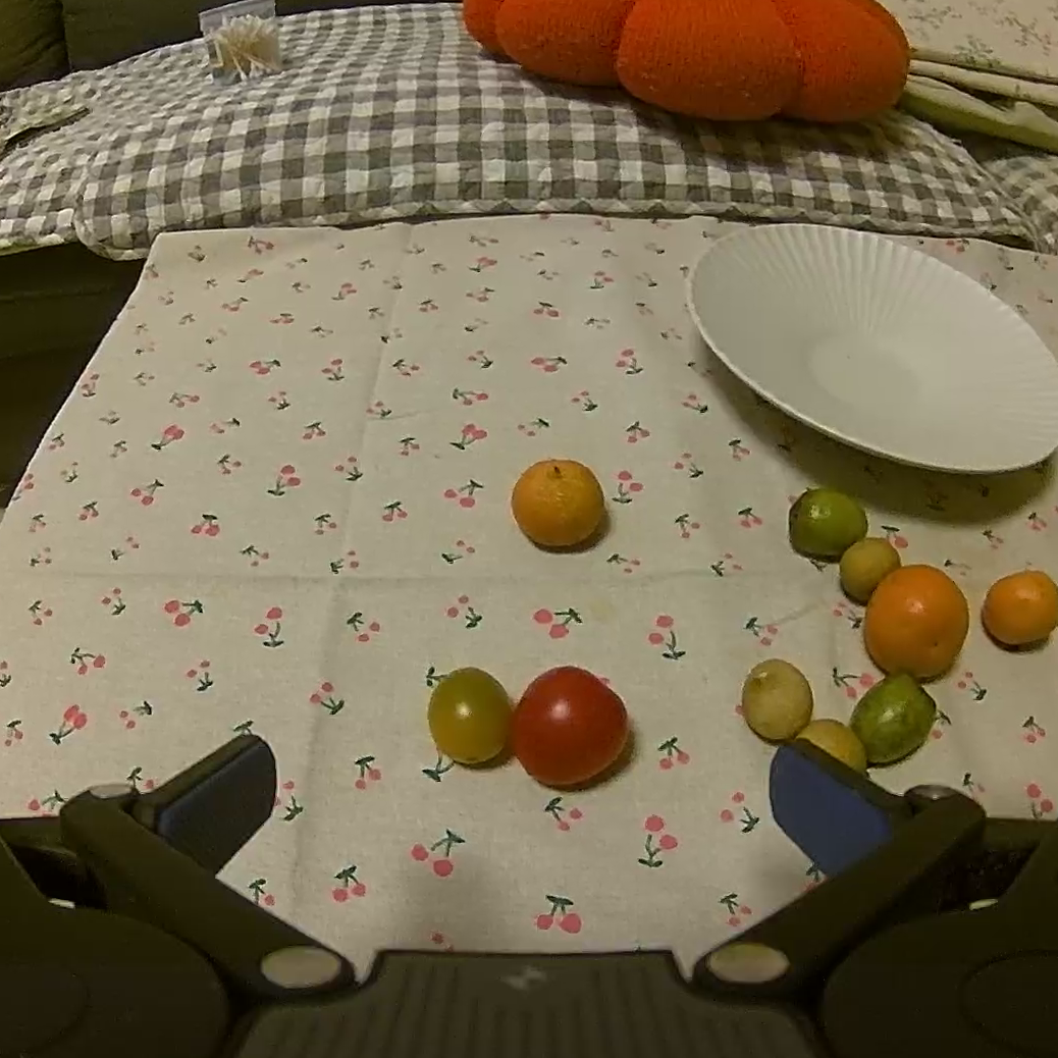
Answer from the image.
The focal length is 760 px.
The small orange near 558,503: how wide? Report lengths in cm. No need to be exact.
I'd say 4 cm.
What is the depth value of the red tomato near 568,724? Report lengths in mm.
Somewhere near 235 mm.
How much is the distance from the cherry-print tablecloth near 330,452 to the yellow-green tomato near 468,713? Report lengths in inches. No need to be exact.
I'd say 6 in.
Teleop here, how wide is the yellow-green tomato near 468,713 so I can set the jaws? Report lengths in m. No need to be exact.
Around 0.03 m across.
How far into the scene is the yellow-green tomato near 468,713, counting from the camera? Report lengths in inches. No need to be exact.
It's 10 in away.
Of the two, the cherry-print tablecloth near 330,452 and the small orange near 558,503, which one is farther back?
The cherry-print tablecloth is further.
